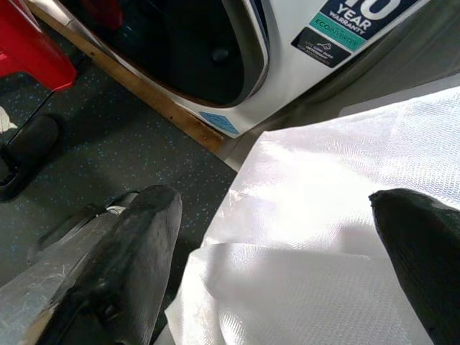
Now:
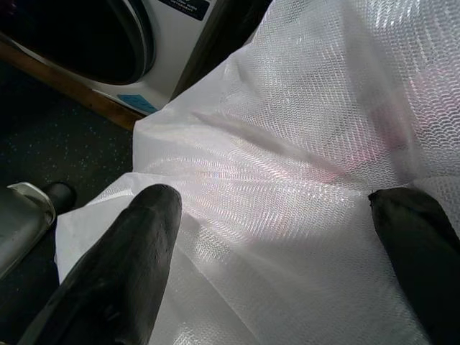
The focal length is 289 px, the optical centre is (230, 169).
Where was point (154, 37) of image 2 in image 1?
[269, 74]
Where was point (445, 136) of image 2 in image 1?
out of view
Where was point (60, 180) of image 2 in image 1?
[137, 189]
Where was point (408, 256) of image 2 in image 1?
out of view
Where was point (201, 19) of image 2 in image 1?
[332, 66]
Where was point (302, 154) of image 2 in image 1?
out of view
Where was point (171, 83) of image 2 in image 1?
[266, 112]
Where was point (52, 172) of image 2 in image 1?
[131, 181]
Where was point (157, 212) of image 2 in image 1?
on the gripper
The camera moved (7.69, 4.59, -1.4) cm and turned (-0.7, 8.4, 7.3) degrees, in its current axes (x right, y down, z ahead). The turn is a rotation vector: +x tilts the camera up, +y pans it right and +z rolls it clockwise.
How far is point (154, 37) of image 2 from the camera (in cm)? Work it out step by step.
Match in image 1: (269, 74)
Lens distortion: small
With the camera's turn undone = (269, 74) rotated by (0.7, -8.4, -7.3) degrees = (214, 69)
Disparity in x = 214 − 154 = 60 px
Pixels from centre = 214 − 230 = -16 px
Depth = (focal length × move right − pixels from centre × move ahead) ÷ disparity = (289 × 7.69 − (-16) × (-1.4)) ÷ 60 = (2222.41 − 22.4) ÷ 60 = 2200.01 ÷ 60 = 36.7 cm
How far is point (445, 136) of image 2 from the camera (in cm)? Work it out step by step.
Match in image 1: out of view, so can't triangulate
Estimated depth ≈ 7.8 cm
